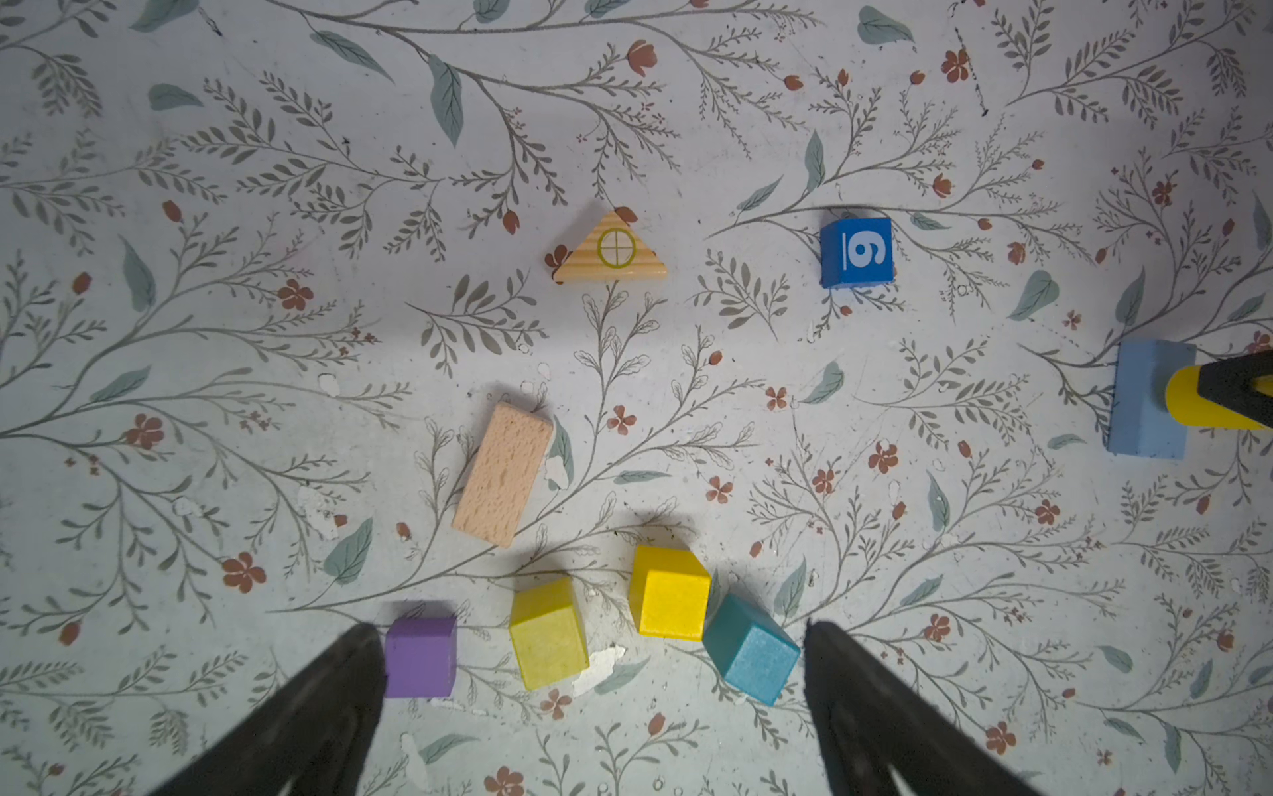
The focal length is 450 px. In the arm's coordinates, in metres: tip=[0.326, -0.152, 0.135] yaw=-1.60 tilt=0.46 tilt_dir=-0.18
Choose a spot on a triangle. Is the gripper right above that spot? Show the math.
Triangle: at (610, 251)
Going straight down, the gripper lands at: (576, 496)
Gap right in the picture ~ 0.016 m
Gap up in the picture ~ 0.114 m
Picture right, in the arm's axes = (cos(yaw), sin(yaw)) = (cos(-1.60), sin(-1.60)) = (-0.029, -1.000)
Picture up, in the arm's axes = (-sin(yaw), cos(yaw)) = (1.000, -0.029)
Move = gap right * picture right + gap up * picture up = 0.016 * (-0.029, -1.000) + 0.114 * (1.000, -0.029) = (0.114, -0.019) m
Target = tip + move = (0.326, -0.152) + (0.114, -0.019) = (0.440, -0.171) m
Distance to move = sqrt(0.114**2 + (-0.019)**2) = 0.116 m
Lined up (within 0.02 m)? 0.116 >= 0.02, so no
